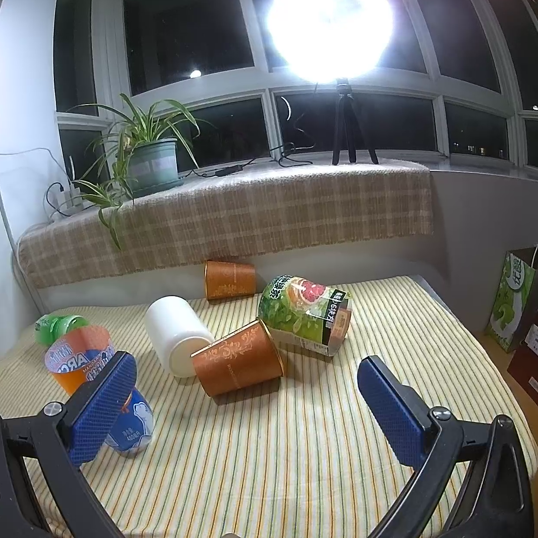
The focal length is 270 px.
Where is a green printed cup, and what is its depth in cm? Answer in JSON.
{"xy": [304, 310], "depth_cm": 28.6}
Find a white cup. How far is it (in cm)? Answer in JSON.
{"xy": [180, 336], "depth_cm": 28.2}
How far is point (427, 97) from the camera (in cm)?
88.5
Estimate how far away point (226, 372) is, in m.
0.253
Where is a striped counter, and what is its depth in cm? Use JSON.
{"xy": [330, 460], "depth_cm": 18.3}
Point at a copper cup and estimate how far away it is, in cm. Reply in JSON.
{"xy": [239, 360], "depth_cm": 25.5}
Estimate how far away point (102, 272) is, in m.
0.503
